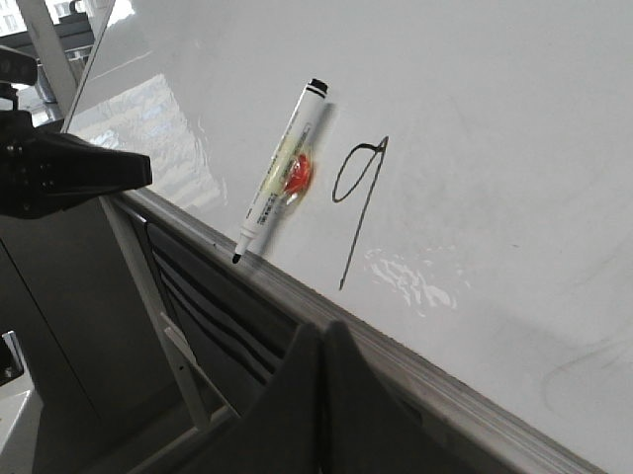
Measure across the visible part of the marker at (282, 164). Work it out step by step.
Actual size ≈ 13.9 cm
Opposite edges: (237, 262), (322, 82)
Size in the image = √((322 − 237)² + (262 − 82)²) = 199 px
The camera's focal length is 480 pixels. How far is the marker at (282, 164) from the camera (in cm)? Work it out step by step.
Depth = focal length × actual size ÷ size in the image = 480 × 13.9 ÷ 199 = 33.5 cm
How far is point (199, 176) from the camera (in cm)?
45.6
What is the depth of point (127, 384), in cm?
129.8
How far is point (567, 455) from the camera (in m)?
0.194
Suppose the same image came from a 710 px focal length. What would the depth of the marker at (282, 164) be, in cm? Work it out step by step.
Depth = focal length × actual size ÷ size in the image = 710 × 13.9 ÷ 199 = 49.6 cm
